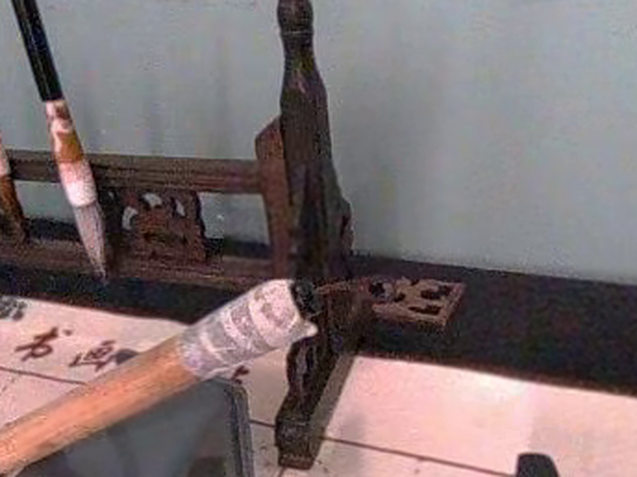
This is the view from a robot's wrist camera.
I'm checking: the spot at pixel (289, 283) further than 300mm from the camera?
no
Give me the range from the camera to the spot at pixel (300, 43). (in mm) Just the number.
251
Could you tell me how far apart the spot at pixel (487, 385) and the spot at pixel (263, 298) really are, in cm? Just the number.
18.8
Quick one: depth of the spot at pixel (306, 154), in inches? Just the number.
10.6
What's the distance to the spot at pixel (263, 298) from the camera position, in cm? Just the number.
15.8
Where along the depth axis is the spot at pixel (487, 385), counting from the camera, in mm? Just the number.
317
